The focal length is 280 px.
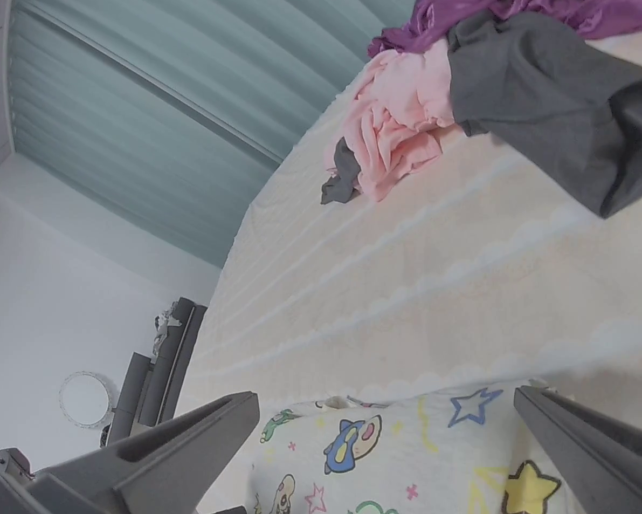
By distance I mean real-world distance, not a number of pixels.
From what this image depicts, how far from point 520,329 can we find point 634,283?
6.6cm

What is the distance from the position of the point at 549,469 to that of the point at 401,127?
317 millimetres

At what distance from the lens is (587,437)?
0.040 meters

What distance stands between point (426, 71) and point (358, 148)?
120 mm

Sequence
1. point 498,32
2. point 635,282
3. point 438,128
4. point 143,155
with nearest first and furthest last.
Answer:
point 635,282
point 498,32
point 438,128
point 143,155

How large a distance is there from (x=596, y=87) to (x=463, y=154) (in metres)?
0.161

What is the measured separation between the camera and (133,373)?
213.8 cm

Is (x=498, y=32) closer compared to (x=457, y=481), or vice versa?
(x=457, y=481)

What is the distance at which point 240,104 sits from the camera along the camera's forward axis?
153.3 centimetres

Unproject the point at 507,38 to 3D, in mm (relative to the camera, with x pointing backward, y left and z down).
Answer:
(-124, -112, -143)

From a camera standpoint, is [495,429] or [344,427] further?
[344,427]

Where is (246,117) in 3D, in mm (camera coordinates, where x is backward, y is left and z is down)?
(-1594, 474, -826)

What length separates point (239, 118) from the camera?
1605 mm

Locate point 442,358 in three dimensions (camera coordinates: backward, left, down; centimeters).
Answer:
(-16.6, -7.8, 6.8)

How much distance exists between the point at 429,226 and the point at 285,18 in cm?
145.9

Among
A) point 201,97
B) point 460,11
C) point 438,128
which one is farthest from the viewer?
point 201,97

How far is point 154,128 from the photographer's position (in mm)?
1713

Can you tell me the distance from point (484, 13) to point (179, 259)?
3011mm

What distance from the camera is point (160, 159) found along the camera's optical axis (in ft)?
6.290

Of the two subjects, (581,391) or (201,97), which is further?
(201,97)

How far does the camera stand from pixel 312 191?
2.102 ft

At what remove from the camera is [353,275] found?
1.023 feet

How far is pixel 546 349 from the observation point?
110 mm
